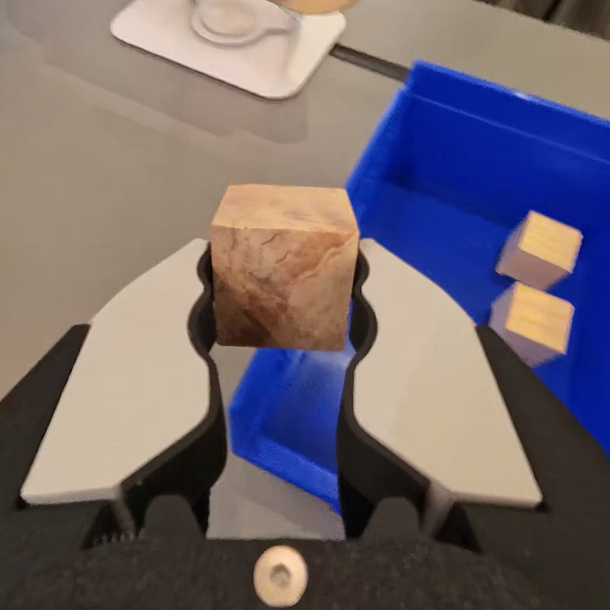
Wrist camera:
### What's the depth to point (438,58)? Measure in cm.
I'd estimate 46.5 centimetres.

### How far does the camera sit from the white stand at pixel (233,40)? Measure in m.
I'd say 0.441 metres.

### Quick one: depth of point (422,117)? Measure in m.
Estimated at 0.341 metres.

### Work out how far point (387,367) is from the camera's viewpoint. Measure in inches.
Depth: 3.3 inches.

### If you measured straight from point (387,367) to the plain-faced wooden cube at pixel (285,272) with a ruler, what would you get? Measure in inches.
Straight line: 1.8 inches.

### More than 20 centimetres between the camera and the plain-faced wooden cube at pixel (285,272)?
No

